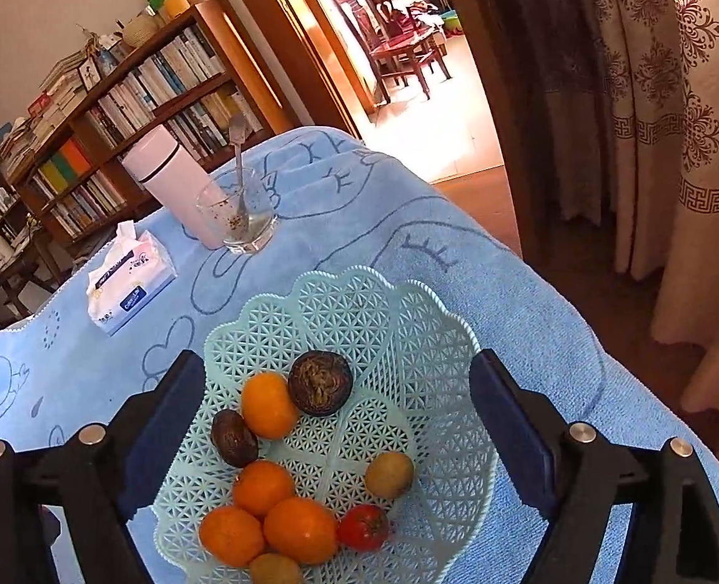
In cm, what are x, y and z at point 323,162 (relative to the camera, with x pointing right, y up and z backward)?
(-4.4, 15.8, -45.3)

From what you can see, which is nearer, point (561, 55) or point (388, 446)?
point (388, 446)

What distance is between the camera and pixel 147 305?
430mm

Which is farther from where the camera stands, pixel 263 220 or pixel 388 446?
pixel 263 220

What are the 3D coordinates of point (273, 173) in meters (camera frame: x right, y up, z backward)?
(-0.111, 0.151, -0.471)

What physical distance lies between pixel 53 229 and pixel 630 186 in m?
2.610

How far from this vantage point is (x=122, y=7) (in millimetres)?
936

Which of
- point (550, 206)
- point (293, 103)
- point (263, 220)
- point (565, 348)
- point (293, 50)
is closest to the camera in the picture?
point (565, 348)

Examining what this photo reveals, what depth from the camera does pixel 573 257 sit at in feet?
3.320

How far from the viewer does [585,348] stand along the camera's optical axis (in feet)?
0.568

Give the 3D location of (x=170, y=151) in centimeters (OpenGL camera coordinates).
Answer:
(-20.3, 14.9, -35.9)

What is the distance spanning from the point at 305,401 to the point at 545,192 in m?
1.013

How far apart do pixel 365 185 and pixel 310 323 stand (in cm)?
17.9

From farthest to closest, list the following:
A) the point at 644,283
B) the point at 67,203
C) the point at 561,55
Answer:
the point at 67,203, the point at 644,283, the point at 561,55

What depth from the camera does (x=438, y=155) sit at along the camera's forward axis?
187.2 centimetres

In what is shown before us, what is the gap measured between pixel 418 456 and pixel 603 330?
0.877 m

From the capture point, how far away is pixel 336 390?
0.742ft

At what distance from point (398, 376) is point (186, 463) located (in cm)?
15.3

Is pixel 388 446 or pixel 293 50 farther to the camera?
pixel 293 50

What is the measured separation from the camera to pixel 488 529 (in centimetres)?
15.3

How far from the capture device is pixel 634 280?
86.0 cm

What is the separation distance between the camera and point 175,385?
0.093 m

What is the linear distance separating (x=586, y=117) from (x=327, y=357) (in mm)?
959
